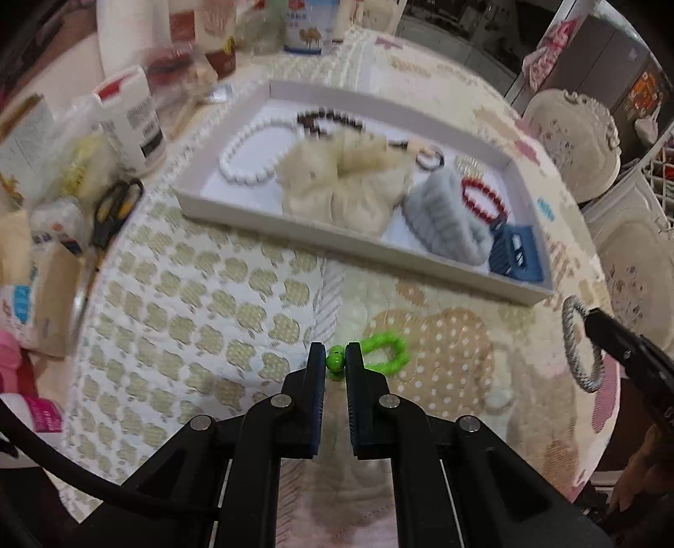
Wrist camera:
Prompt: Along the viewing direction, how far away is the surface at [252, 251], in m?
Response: 0.183 m

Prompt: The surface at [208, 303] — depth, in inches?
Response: 6.3 in

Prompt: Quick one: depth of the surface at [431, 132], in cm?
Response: 28.2 cm

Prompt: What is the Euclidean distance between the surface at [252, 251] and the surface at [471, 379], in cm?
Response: 19.3 cm

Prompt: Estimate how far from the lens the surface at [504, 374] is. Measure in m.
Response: 0.177 m

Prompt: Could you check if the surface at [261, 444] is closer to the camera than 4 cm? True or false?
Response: False

